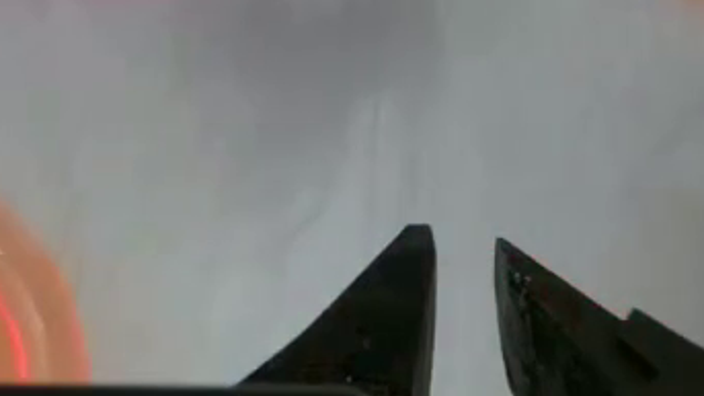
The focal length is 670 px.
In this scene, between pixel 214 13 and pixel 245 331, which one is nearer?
pixel 245 331

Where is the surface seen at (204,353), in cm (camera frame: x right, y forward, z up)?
(-4.8, 22.8, -5.1)

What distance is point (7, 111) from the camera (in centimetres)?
25.4

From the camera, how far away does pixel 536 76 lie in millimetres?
323

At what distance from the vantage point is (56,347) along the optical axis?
8.54 inches

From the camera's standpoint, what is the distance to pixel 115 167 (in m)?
0.253

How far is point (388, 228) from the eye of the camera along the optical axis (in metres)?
0.264

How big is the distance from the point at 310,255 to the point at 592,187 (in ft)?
0.439

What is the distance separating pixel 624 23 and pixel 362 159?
188mm

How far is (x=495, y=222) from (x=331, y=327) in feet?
0.698

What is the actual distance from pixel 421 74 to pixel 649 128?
119 millimetres

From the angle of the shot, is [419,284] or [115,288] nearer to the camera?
[419,284]

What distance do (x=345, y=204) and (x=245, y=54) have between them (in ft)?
0.273

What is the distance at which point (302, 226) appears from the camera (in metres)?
0.257

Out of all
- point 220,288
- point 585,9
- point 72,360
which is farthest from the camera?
point 585,9

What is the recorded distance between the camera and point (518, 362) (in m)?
0.092

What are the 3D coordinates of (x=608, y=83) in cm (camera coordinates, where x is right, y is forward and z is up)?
(13.3, 33.1, 5.9)

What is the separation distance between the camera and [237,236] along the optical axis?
0.250 metres

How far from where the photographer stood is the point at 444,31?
0.324m

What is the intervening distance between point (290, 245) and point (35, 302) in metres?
0.085

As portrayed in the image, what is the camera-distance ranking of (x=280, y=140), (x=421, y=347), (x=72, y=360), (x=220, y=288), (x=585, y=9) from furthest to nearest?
1. (x=585, y=9)
2. (x=280, y=140)
3. (x=220, y=288)
4. (x=72, y=360)
5. (x=421, y=347)

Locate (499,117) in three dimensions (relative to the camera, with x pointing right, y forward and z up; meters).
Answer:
(0.069, 0.304, 0.037)

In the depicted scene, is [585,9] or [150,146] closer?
[150,146]
